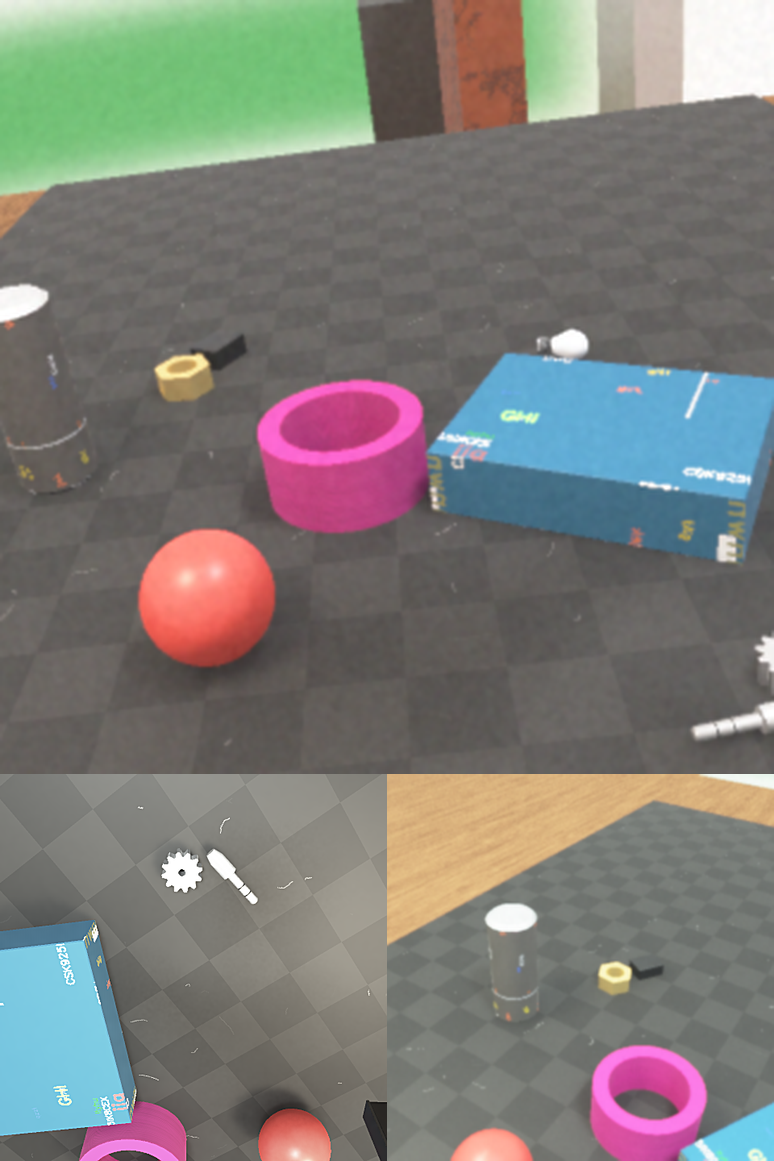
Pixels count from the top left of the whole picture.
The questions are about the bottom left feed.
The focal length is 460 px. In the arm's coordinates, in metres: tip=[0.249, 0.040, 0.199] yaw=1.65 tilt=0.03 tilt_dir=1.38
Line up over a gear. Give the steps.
Gear: at (181, 876)
Where the gripper would land: (184, 866)
Offset right in the picture ≈ -0.001 m
Offset up in the picture ≈ -0.004 m
Picture right, in the arm's axes = (cos(yaw), sin(yaw)) = (cos(1.65), sin(1.65)) = (-0.079, 0.997)
Picture up, in the arm's axes = (-sin(yaw), cos(yaw)) = (-0.997, -0.079)
Move = offset right × picture right + offset up × picture up = -0.001 × (-0.079, 0.997) + (-0.004) × (-0.997, -0.079) = (0.004, -0.001) m
Target = tip + move = (0.249, 0.040) + (0.004, -0.001) = (0.253, 0.039) m
Length of the move = √(0.004² + (-0.001)²) = 0.004 m
Lined up to begin with (within 0.02 m)? 0.004 < 0.02, so yes
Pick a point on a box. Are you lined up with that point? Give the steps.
Box: at (34, 1029)
Where the gripper would land: (184, 866)
Offset right in the picture ≈ -0.118 m
Offset up in the picture ≈ -0.119 m
Picture right, in the arm's axes = (cos(yaw), sin(yaw)) = (cos(1.65), sin(1.65)) = (-0.079, 0.997)
Picture up, in the arm's axes = (-sin(yaw), cos(yaw)) = (-0.997, -0.079)
Move = offset right × picture right + offset up × picture up = -0.118 × (-0.079, 0.997) + (-0.119) × (-0.997, -0.079) = (0.128, -0.108) m
Target = tip + move = (0.249, 0.040) + (0.128, -0.108) = (0.377, -0.068) m
Length of the move = √(0.128² + (-0.108)²) = 0.167 m
Lined up (within 0.02 m)? 0.167 ≥ 0.02, so no
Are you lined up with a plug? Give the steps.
Plug: at (229, 873)
Where the gripper would land: (184, 866)
Offset right in the picture ≈ 0.033 m
Offset up in the picture ≈ -0.002 m
Picture right, in the arm's axes = (cos(yaw), sin(yaw)) = (cos(1.65), sin(1.65)) = (-0.079, 0.997)
Picture up, in the arm's axes = (-sin(yaw), cos(yaw)) = (-0.997, -0.079)
Move = offset right × picture right + offset up × picture up = 0.033 × (-0.079, 0.997) + (-0.002) × (-0.997, -0.079) = (-0.001, 0.033) m
Target = tip + move = (0.249, 0.040) + (-0.001, 0.033) = (0.248, 0.073) m
Length of the move = √((-0.001)² + 0.033²) = 0.033 m
Lined up (within 0.02 m)? 0.033 ≥ 0.02, so no
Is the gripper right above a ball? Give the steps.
Ball: at (293, 1138)
Where the gripper would land: (184, 866)
Offset right in the picture ≈ 0.096 m
Offset up in the picture ≈ -0.228 m
Picture right, in the arm's axes = (cos(yaw), sin(yaw)) = (cos(1.65), sin(1.65)) = (-0.079, 0.997)
Picture up, in the arm's axes = (-sin(yaw), cos(yaw)) = (-0.997, -0.079)
Move = offset right × picture right + offset up × picture up = 0.096 × (-0.079, 0.997) + (-0.228) × (-0.997, -0.079) = (0.220, 0.114) m
Target = tip + move = (0.249, 0.040) + (0.220, 0.114) = (0.469, 0.154) m
Length of the move = √(0.220² + 0.114²) = 0.248 m
Lined up (within 0.02 m)? 0.248 ≥ 0.02, so no
